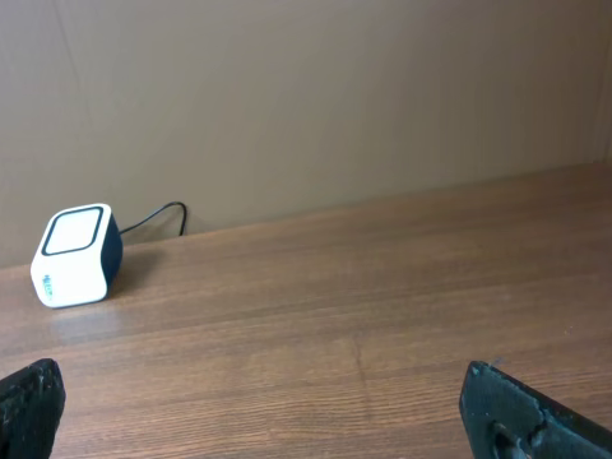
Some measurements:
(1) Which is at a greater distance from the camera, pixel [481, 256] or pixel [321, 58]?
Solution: Pixel [321, 58].
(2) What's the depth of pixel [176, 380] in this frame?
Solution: 35.2 cm.
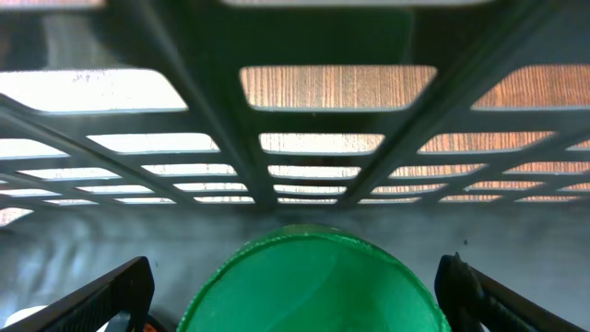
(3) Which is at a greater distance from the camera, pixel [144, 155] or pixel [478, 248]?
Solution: Pixel [478, 248].
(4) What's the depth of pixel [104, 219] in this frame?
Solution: 15.3 cm.
